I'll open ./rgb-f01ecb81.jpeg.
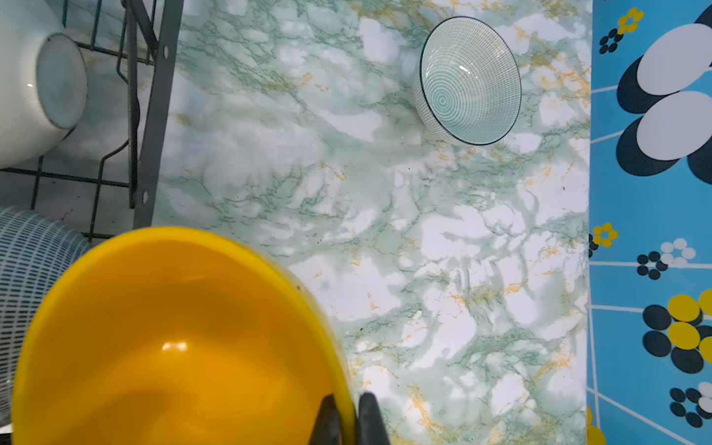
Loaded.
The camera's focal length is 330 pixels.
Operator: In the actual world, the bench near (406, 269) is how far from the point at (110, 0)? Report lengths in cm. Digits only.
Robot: 34.2
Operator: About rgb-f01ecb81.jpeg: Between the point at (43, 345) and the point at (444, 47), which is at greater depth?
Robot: point at (444, 47)
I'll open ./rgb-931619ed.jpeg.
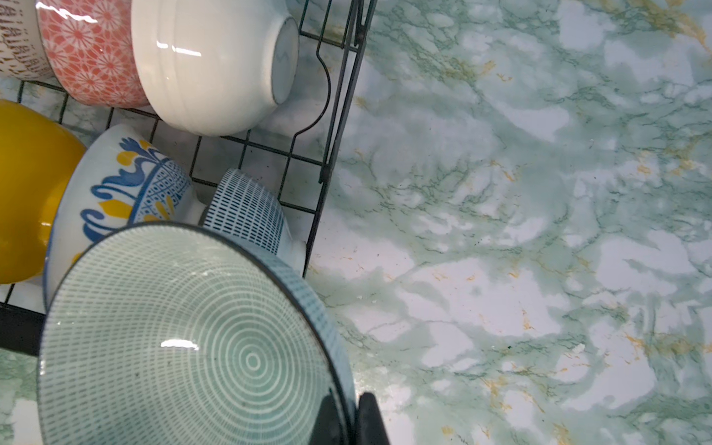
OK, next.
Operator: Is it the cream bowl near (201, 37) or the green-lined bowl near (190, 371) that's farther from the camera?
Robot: cream bowl
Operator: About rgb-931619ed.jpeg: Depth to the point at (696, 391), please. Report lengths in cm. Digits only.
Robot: 31.5
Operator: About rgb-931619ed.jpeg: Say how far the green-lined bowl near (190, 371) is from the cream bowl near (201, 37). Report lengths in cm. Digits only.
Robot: 15.5
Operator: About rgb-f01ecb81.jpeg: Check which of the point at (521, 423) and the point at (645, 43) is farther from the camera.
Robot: point at (645, 43)
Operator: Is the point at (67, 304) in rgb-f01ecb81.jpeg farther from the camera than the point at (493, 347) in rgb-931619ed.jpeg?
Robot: No
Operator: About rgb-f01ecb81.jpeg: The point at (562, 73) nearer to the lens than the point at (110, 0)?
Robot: No
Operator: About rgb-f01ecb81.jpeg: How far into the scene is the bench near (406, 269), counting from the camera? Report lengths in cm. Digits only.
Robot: 34.9
